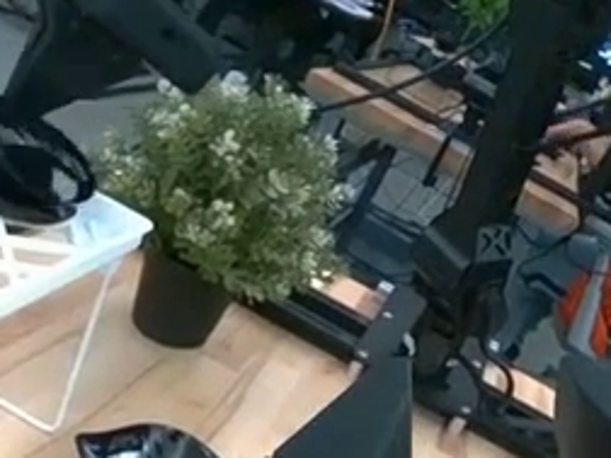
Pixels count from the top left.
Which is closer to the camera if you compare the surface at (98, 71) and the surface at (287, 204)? surface at (98, 71)
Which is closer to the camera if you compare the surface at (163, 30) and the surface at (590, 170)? surface at (163, 30)
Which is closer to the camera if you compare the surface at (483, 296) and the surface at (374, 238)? surface at (483, 296)
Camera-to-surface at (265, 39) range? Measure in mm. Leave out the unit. 4205
